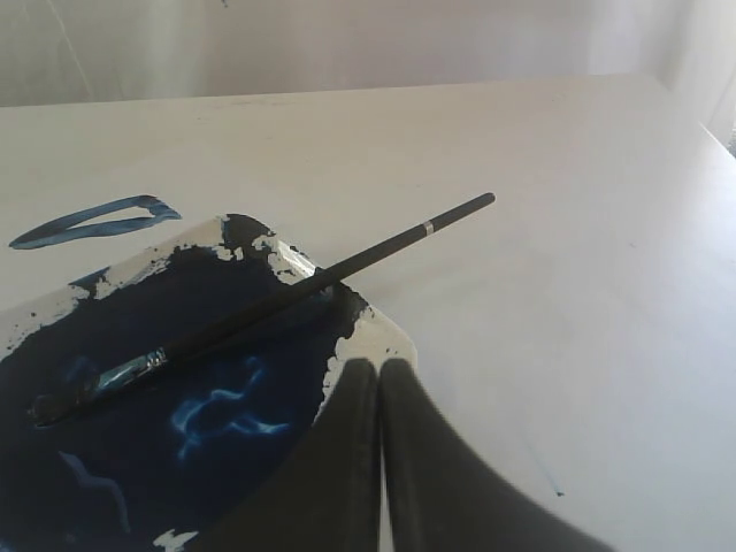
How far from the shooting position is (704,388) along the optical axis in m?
0.315

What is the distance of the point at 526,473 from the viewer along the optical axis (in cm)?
27.7

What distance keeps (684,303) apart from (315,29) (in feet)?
1.873

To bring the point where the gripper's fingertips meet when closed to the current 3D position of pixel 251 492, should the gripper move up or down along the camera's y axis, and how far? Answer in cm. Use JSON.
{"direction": "down", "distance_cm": 8.3}

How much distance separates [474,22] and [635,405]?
0.566 meters

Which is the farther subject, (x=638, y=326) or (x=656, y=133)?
(x=656, y=133)

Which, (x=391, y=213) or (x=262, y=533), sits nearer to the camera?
(x=262, y=533)

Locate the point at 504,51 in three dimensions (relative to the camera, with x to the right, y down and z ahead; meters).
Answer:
(0.180, -0.262, 0.748)

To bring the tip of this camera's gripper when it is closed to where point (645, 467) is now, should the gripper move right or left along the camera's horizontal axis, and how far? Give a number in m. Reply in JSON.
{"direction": "right", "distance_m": 0.133}

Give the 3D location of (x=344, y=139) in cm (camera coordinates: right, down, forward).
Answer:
(-2.5, -12.1, 61.7)

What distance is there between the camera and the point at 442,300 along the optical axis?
38.6 centimetres

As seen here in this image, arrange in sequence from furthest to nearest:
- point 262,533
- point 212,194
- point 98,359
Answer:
point 212,194
point 98,359
point 262,533

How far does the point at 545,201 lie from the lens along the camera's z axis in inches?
19.14

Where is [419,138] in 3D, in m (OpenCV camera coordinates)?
(0.056, -0.120, 0.607)

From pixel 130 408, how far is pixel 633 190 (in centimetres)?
42.6

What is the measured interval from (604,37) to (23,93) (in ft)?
2.678

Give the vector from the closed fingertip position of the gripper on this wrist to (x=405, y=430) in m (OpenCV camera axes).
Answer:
(0.004, -0.006, -0.033)

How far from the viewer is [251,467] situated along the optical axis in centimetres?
28.7

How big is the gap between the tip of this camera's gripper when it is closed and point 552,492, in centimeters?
18.9

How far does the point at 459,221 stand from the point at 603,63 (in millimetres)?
424

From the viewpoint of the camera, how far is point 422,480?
0.242 feet

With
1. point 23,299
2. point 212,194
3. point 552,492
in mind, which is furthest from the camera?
point 212,194

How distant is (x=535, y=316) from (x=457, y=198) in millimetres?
161

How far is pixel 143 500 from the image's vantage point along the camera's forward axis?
278 mm

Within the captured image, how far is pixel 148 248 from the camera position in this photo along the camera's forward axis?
0.426 m

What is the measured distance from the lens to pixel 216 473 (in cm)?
28.6

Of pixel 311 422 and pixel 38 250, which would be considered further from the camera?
pixel 38 250
